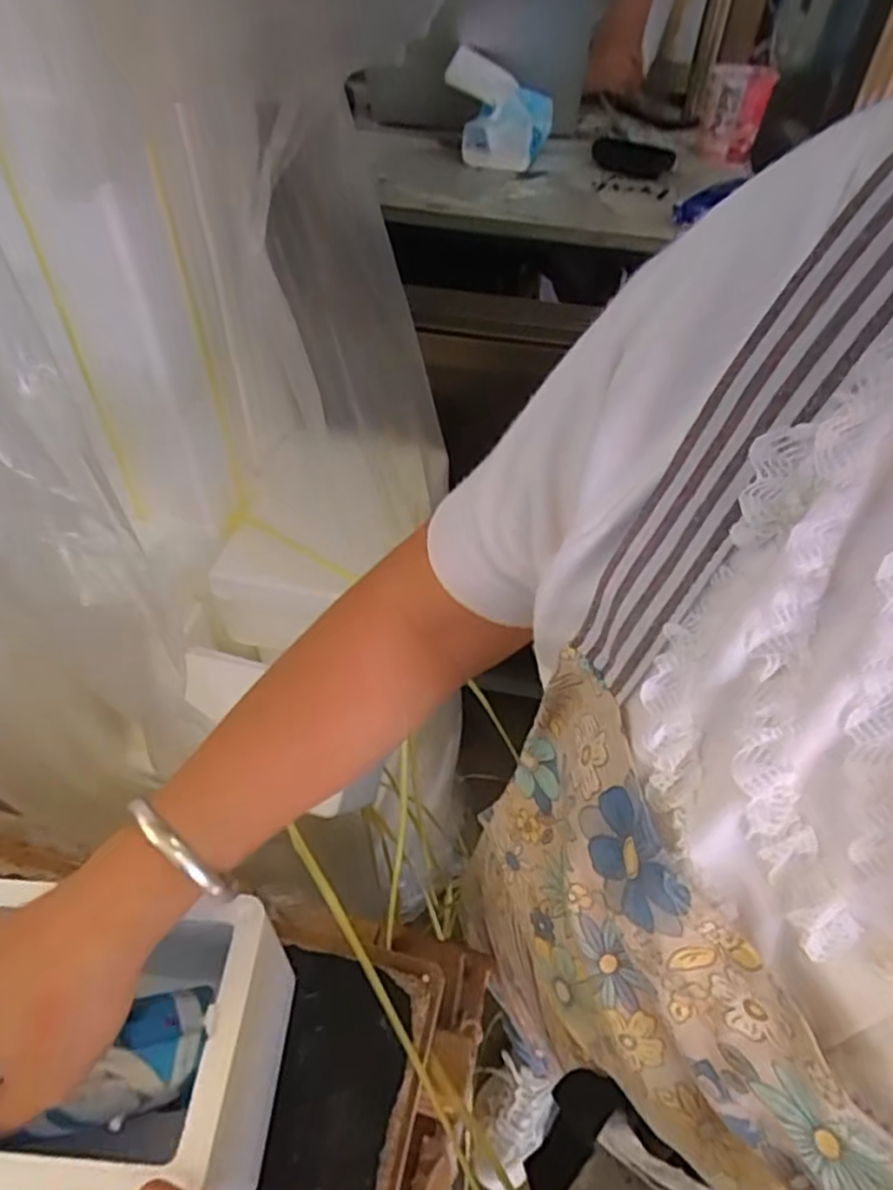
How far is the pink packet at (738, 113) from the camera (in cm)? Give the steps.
Endpoints: (748, 64), (714, 156)
Real size ≈ 13.8 cm
Size in the image = √((748 - 714)² + (156 - 64)²) = 98 px
Focal length ≈ 690 px
Distance = focal length × real size / size in the image = 690 × 13.8 / 98 = 97.2 cm
